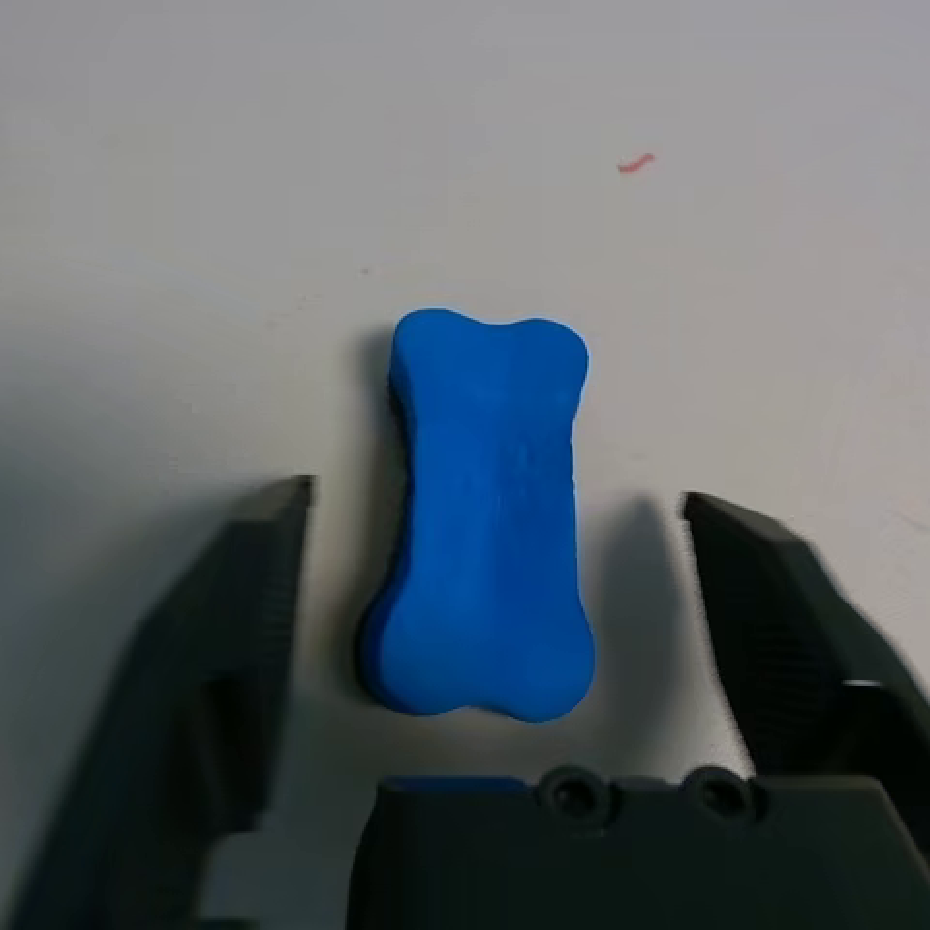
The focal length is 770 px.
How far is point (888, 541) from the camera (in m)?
0.158
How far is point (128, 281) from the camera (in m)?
0.139
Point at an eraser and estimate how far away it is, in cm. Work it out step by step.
Position in the image: (481, 516)
Edges: (471, 708), (508, 324)
Size in pixels = √((508 − 471)² + (708 − 324)²) = 386 px
Actual size ≈ 6.7 cm
Depth = focal length × actual size ÷ size in pixels = 770 × 6.7 ÷ 386 = 13.4 cm
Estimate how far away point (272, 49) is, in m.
0.154
